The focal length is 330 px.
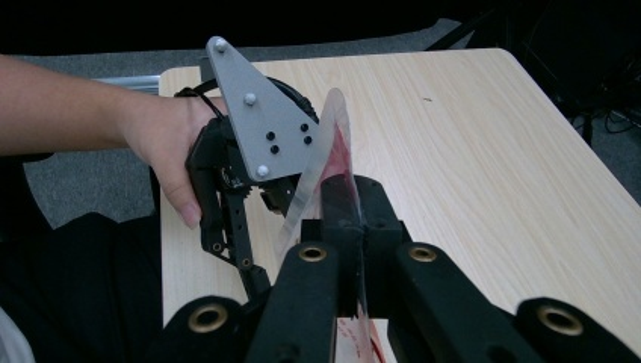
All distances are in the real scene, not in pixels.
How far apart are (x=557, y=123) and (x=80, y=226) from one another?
689 millimetres

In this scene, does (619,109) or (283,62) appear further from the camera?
(619,109)

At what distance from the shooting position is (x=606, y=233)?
1.335 ft

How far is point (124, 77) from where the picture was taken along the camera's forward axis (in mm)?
1217

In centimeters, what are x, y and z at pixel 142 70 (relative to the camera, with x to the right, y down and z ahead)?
(-67.4, -42.8, 124.6)

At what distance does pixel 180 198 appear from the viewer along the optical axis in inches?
8.69

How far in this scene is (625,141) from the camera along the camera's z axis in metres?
1.411

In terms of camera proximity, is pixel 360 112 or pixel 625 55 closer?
pixel 360 112

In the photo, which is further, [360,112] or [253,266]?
[360,112]

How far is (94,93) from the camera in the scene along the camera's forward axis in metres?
0.263

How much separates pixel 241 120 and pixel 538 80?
162.2 cm

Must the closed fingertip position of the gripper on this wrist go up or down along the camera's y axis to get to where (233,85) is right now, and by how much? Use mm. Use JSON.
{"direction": "up", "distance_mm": 56}

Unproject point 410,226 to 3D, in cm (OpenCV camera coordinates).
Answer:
(10.5, 5.0, 37.7)

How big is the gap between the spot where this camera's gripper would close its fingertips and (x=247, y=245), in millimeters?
126

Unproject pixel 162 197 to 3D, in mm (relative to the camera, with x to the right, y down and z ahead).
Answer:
(-172, 17, 359)

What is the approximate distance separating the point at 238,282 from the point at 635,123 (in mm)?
1893

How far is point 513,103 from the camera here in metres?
0.513

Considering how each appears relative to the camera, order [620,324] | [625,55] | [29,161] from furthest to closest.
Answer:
1. [625,55]
2. [620,324]
3. [29,161]

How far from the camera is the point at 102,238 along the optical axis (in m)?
0.398

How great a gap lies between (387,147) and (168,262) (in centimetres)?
29.2

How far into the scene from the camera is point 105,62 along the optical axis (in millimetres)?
1240

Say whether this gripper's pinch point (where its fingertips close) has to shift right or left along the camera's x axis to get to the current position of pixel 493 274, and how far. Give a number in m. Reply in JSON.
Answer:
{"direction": "right", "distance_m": 0.183}

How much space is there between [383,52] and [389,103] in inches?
42.72

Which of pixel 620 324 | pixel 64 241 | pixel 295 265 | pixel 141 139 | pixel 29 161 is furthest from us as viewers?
pixel 64 241

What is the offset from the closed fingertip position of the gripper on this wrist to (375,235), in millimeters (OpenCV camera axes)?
(4, 4, -35)

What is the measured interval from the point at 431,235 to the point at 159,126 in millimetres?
298

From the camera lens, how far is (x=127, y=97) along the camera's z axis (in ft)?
0.851
